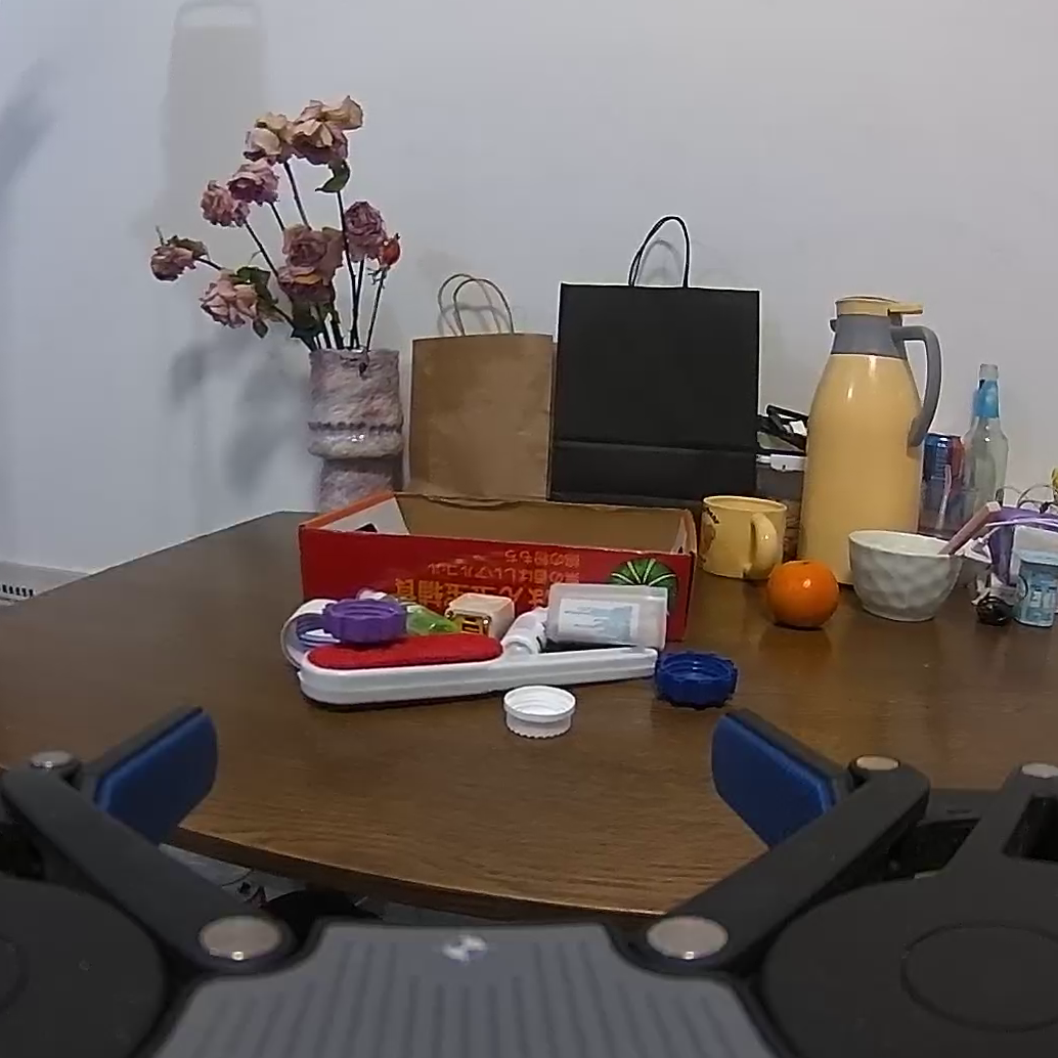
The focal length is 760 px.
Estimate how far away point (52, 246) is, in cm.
124.0
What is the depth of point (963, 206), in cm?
83.4
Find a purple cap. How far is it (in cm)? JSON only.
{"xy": [353, 620], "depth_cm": 47.1}
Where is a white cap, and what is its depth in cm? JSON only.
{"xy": [535, 713], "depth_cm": 42.1}
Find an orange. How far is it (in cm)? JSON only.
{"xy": [802, 592], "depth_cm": 59.7}
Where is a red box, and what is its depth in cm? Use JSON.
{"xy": [415, 546], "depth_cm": 62.2}
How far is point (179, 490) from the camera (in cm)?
124.8
